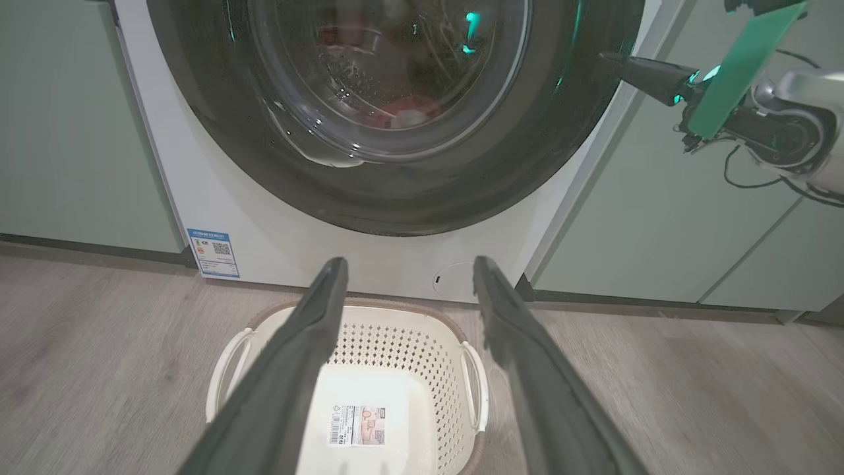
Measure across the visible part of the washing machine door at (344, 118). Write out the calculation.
Real size ≈ 48.1 cm
Edges: (197, 118), (599, 118)
Apparent size = 599 − 197 = 402 px
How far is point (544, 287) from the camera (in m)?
0.660
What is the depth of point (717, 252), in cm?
61.8
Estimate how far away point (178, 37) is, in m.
0.337
